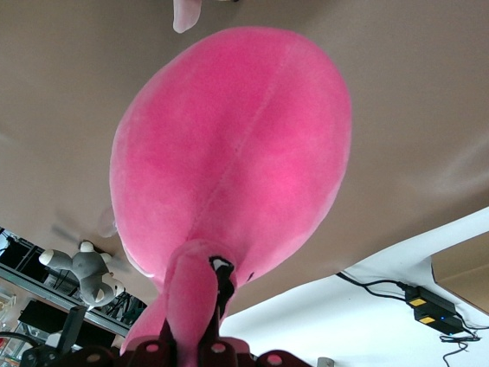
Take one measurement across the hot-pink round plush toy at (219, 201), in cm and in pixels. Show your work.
Real size ~ 11.8 cm
Opposite edges: (118, 130), (292, 253)
Size in the image = sqrt((292 - 118)**2 + (253 - 130)**2) = 213 px
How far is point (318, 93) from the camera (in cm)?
17.8
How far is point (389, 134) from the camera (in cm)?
50.9
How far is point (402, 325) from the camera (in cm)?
91.4
